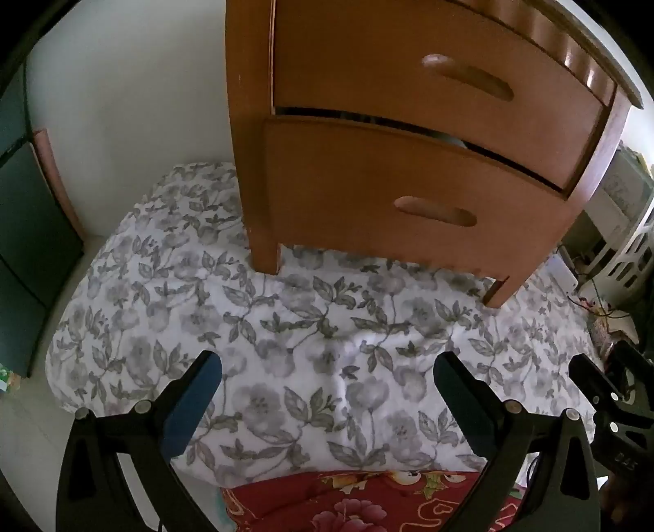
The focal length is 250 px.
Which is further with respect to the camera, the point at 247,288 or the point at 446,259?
the point at 247,288

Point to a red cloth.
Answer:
[359, 503]

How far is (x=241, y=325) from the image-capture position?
0.354 meters

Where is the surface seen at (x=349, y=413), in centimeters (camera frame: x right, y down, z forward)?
(3.0, 17.1, 29.3)

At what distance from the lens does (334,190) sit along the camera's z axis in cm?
24.0

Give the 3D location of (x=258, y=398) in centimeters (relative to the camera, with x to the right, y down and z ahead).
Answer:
(-8.8, 15.3, 29.5)

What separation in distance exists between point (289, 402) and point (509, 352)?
1.260ft

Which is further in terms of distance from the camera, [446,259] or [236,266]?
[236,266]

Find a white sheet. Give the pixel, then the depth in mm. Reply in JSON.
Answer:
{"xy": [285, 327], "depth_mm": 357}

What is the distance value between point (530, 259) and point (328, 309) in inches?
12.74

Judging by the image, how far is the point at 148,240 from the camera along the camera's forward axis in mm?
439

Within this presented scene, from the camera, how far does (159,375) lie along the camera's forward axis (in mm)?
292

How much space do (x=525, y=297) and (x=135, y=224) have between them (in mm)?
915

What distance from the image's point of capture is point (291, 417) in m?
0.286

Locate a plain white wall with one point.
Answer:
(134, 90)

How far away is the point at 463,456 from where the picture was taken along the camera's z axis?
0.252 metres

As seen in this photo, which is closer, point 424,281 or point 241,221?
point 424,281

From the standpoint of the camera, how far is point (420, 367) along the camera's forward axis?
0.335 meters

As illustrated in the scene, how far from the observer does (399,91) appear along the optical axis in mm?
176

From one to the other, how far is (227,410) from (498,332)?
461 mm
